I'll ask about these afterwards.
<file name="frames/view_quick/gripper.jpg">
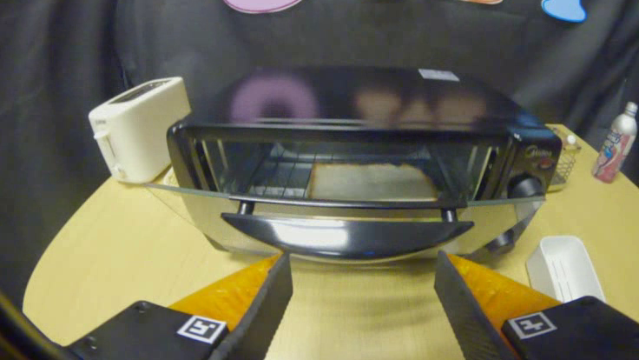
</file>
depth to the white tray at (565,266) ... 23.0 cm.
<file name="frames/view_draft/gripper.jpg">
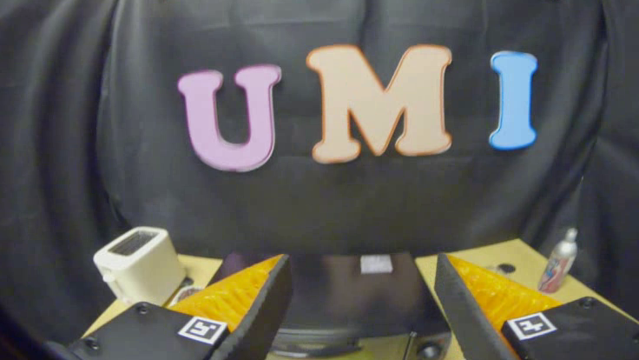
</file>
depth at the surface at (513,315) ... 7.4 cm.
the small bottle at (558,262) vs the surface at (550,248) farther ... The surface at (550,248).
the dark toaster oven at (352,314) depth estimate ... 34.6 cm.
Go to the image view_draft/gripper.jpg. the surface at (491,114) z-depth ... 64.0 cm.
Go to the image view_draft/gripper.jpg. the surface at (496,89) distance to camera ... 61.5 cm.
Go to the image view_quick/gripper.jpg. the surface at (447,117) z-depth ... 20.8 cm.
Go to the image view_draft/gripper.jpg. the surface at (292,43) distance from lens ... 62.5 cm.
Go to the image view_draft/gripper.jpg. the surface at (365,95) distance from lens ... 64.9 cm.
